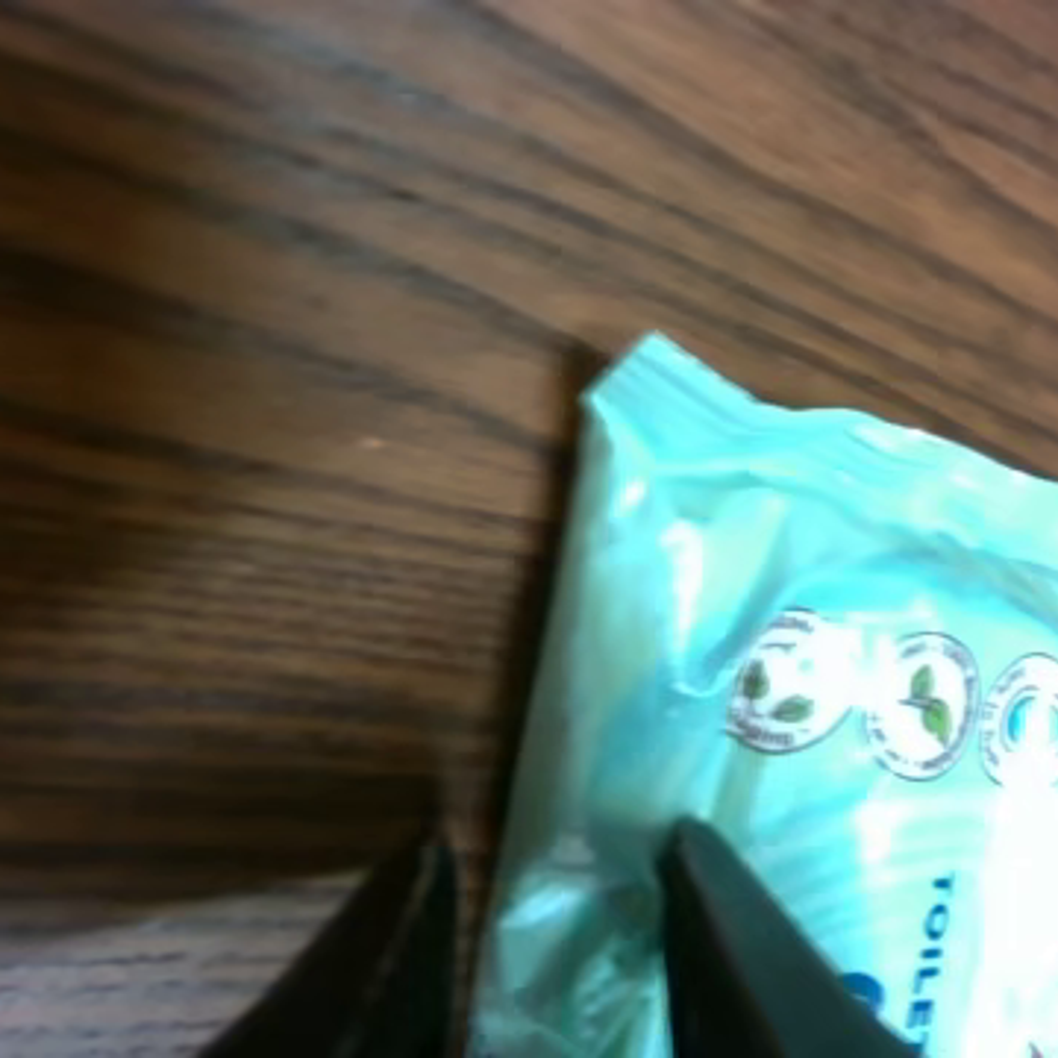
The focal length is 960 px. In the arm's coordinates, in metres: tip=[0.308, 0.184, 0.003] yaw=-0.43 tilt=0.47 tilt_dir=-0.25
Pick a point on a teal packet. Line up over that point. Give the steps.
Teal packet: at (833, 680)
Spot straight below the gripper: (550, 875)
Error right in the picture ≈ 0.029 m
Error up in the picture ≈ 0.018 m
Picture right, in the arm's axes = (cos(yaw), sin(yaw)) = (cos(-0.43), sin(-0.43)) = (0.909, -0.417)
Picture up, in the arm's axes = (-sin(yaw), cos(yaw)) = (0.417, 0.909)
Move = error right × picture right + error up × picture up = 0.029 × (0.909, -0.417) + 0.018 × (0.417, 0.909) = (0.034, 0.004) m
New position = tip + move = (0.308, 0.184) + (0.034, 0.004) = (0.342, 0.188) m
Distance to move = √(0.034² + 0.004²) = 0.034 m
Lined up already (within 0.02 m)? 0.034 ≥ 0.02, so no
